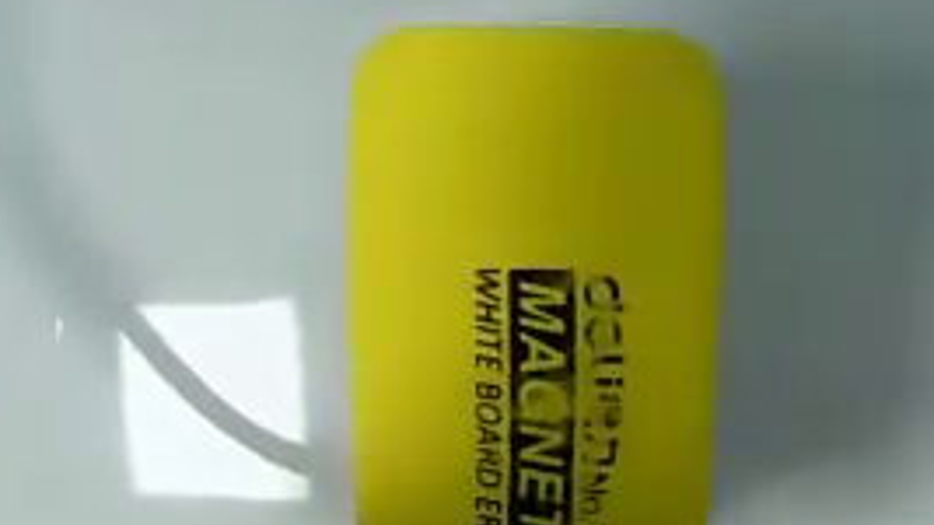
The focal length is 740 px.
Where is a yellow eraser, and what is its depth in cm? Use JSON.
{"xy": [536, 162], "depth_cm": 9.3}
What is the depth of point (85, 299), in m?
0.14
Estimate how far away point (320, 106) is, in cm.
14.9
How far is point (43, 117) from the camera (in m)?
0.14
